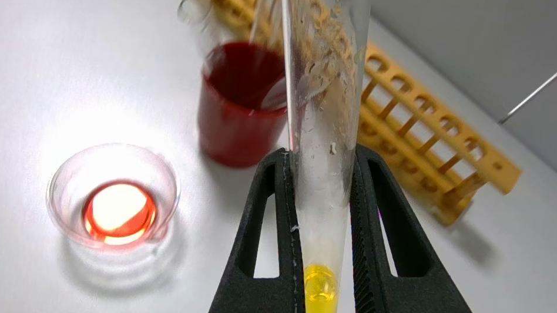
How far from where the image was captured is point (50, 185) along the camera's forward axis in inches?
11.04

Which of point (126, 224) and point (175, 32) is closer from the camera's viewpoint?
point (126, 224)

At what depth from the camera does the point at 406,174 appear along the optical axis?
400 mm

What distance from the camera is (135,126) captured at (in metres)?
0.357

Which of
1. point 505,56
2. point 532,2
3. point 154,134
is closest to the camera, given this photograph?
point 154,134

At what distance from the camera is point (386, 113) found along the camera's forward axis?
1.407 ft

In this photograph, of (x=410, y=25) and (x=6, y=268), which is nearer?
(x=6, y=268)

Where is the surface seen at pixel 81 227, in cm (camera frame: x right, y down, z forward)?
(-15.0, 5.4, 29.3)

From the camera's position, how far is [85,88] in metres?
0.364

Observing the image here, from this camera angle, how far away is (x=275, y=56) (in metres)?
0.326

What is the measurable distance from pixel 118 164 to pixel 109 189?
2.3 centimetres

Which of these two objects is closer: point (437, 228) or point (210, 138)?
point (210, 138)

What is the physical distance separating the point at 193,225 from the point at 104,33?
0.773 ft

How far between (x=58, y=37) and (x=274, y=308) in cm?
40.4

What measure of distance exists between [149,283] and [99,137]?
13.8 cm

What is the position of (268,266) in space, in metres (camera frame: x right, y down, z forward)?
(-0.008, 0.092, 0.317)

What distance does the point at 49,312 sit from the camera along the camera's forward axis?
25.7 cm

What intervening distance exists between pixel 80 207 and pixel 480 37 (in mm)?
494

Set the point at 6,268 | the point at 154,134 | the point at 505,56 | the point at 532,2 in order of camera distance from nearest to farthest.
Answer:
the point at 6,268 < the point at 154,134 < the point at 532,2 < the point at 505,56

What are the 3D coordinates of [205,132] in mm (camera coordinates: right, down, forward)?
(-62, -20, 333)

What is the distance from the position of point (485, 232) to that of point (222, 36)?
0.370 metres

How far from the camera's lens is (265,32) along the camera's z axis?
33.0 centimetres

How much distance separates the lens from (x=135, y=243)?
0.297 m
